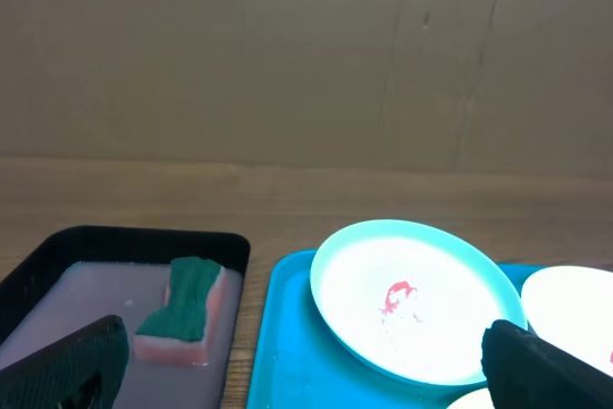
The forward offset of the white plate @ column 606, row 324 from the gripper's fingertips along the gripper's axis is 0.182 m.
Relative to the gripper's fingertips, the tray @ column 282, row 342 is positioned 0.020 m to the left, 0.158 m down and 0.148 m forward.
For the fingertips to be even with the light blue plate @ column 412, row 301, the arm must advance 0.196 m.
Measured sideways from the fingers, the position of the white plate @ column 606, row 324 is 0.274 m to the right.
The side of the gripper that the light blue plate @ column 412, row 301 is on is the right.
